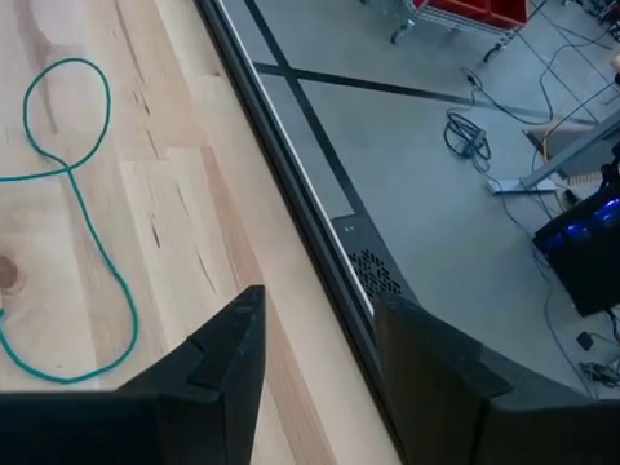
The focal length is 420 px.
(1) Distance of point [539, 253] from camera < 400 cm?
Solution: Yes.
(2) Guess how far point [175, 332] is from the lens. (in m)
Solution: Around 0.274 m.
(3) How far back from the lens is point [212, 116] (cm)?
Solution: It's roughly 40.6 cm from the lens.
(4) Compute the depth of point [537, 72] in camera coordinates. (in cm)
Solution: I'd estimate 395.7 cm.
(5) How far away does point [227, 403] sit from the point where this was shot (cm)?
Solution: Point [227, 403] sits about 6.0 cm away.
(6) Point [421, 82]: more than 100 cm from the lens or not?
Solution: Yes.
